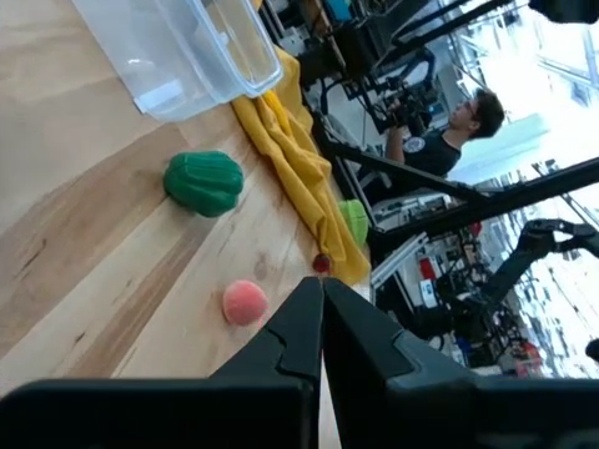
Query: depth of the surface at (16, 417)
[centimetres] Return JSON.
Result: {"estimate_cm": 3.4}
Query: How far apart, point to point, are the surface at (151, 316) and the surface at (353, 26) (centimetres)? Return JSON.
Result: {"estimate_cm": 58.3}
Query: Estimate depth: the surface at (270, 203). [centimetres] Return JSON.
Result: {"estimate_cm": 45.7}
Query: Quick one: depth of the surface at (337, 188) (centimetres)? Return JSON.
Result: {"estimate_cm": 78.4}
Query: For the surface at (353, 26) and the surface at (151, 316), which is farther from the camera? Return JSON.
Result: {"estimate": "surface at (353, 26)"}
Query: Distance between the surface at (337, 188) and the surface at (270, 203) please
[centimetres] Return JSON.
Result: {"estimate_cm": 34.7}
